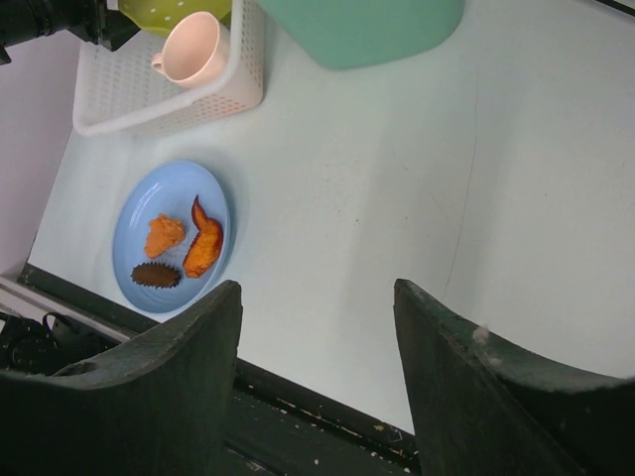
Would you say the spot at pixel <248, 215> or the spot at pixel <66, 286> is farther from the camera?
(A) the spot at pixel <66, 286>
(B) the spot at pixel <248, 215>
(A)
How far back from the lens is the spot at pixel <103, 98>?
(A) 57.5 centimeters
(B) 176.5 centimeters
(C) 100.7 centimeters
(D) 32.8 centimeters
(A)
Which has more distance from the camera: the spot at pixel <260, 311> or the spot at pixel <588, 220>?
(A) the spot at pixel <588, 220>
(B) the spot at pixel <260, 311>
(B)
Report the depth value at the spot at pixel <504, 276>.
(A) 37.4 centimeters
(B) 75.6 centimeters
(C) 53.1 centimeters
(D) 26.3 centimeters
(A)
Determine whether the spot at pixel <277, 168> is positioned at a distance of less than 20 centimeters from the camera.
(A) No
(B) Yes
(A)
